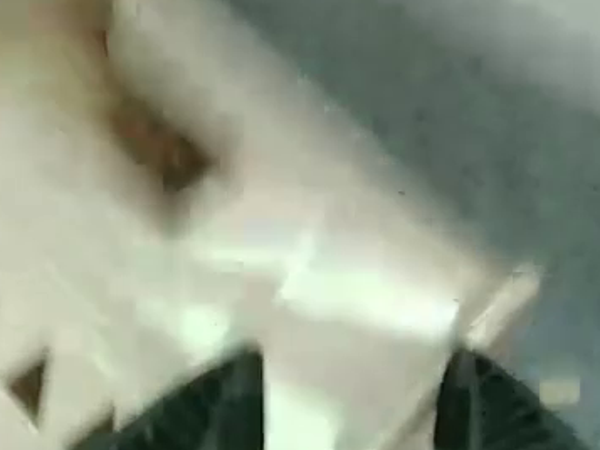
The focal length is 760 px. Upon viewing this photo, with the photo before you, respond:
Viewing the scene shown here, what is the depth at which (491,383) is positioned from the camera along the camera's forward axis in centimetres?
11.1

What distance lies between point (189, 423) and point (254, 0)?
198mm

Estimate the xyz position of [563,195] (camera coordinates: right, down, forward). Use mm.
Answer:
(82, -9, 234)

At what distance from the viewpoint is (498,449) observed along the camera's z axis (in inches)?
3.85

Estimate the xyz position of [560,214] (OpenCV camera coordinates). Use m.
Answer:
(0.079, -0.003, 0.230)

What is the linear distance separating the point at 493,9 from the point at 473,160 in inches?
2.98

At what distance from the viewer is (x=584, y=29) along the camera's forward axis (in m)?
0.276

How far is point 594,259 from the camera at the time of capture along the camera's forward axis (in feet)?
0.727

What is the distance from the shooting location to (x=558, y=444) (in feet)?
0.322

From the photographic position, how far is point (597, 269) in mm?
220

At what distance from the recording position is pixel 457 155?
0.239 metres

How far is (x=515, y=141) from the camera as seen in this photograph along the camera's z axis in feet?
0.802

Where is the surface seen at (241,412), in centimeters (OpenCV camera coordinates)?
(-0.9, 2.7, 11.0)

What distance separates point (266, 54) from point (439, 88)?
0.060 meters

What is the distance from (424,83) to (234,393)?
0.171m

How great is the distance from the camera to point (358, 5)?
27.4 cm
